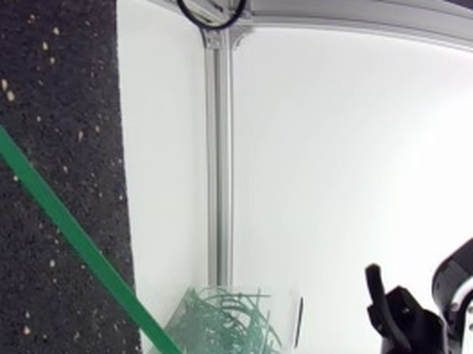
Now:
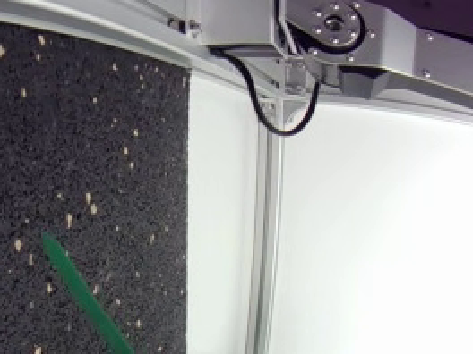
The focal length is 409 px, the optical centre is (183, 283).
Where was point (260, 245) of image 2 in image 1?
[214, 169]
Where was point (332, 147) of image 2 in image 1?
[281, 68]
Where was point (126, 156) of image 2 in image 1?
[46, 51]
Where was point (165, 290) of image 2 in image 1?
[101, 192]
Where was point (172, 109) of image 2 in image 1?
[98, 16]
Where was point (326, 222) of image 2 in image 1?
[280, 143]
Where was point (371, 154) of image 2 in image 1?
[322, 73]
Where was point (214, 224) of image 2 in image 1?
[157, 139]
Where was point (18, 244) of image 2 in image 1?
out of view
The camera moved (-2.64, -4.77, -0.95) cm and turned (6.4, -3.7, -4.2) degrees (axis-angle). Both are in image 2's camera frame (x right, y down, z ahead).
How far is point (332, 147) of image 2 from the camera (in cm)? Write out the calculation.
Same point in image 1: (281, 68)
Lens distortion: too large to triangulate
Depth ≈ 64.0 cm
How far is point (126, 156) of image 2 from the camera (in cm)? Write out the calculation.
Same point in image 1: (46, 51)
Lens distortion: too large to triangulate
Depth ≈ 24.8 cm
